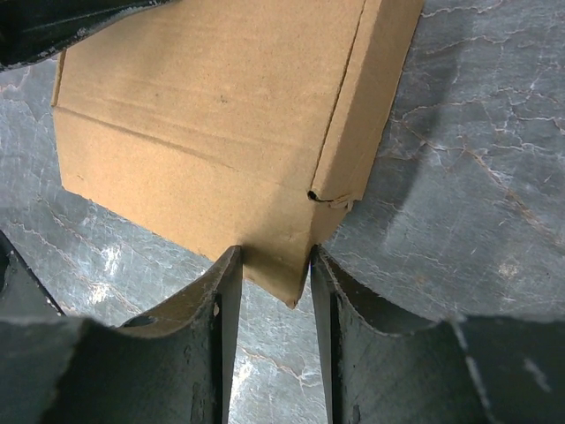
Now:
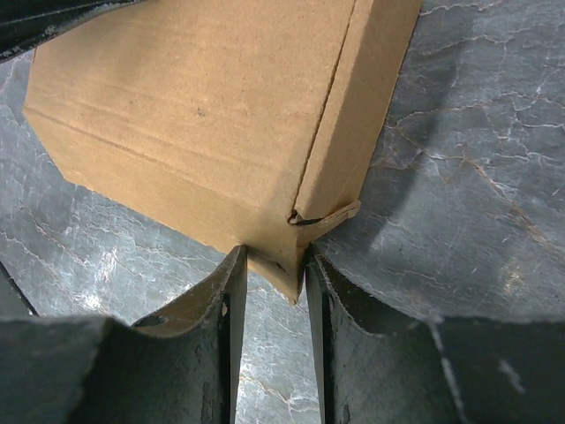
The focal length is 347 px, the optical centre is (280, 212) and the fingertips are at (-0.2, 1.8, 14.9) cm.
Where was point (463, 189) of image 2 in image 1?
[463, 177]
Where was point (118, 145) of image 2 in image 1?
[145, 135]
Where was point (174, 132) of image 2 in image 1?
[198, 119]
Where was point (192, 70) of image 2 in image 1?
[215, 61]
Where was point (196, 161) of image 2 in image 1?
[220, 144]
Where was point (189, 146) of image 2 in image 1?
[213, 131]
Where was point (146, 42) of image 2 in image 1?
[170, 39]
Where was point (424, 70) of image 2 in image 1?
[427, 67]
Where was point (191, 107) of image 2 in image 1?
[214, 95]
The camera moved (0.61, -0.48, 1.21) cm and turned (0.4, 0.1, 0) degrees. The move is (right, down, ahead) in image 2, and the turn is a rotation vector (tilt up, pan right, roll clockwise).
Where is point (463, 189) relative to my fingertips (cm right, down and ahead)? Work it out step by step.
Match in image 1: (463, 177)
Lens distortion: small
Corrected for the turn = (463, 177) rotated by (-0.4, -0.1, 0) degrees = (462, 179)
Parallax in y = 179 - 189 = -10 px
Pixels from centre = 179 - 212 = -33 px
Depth = (focal length * move down - pixels from centre * move ahead) / parallax = (347 * (-0.48) - (-33) * 1.21) / (-10) = (-166.56 - (-39.93)) / (-10) = -126.63 / (-10) = 12.7 cm
Right of the camera = (x - centre x) * depth / focal length = (463 - 280) * 12.7 / 347 = 6.7 cm
Down from the camera = (y - centre y) * depth / focal length = (189 - 212) * 12.7 / 347 = -0.8 cm
From the fingertips = (right, down, depth) - fingertips = (6.7, -0.8, 12.7) - (-0.2, 1.8, 14.9) = (6.9, -2.6, -2.2) cm
Between the fingers? no
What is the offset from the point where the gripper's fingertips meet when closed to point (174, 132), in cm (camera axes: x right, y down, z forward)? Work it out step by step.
Match in image 1: (198, 119)
Lens distortion: small
Corrected for the turn = (198, 119) rotated by (-0.4, -0.1, 0) degrees = (198, 122)
Parallax in x = 198 - 174 = 24 px
Pixels from centre = 198 - 280 = -82 px
Depth = (focal length * move right - pixels from centre * move ahead) / parallax = (347 * 0.61 - (-82) * 1.21) / 24 = (211.67 - (-99.22)) / 24 = 310.89 / 24 = 13.0 cm
Right of the camera = (x - centre x) * depth / focal length = (174 - 280) * 13.0 / 347 = -4.0 cm
Down from the camera = (y - centre y) * depth / focal length = (132 - 212) * 13.0 / 347 = -3.0 cm
From the fingertips = (right, down, depth) - fingertips = (-4.0, -3.0, 13.0) - (-0.2, 1.8, 14.9) = (-3.8, -4.8, -1.9) cm
Between the fingers? no
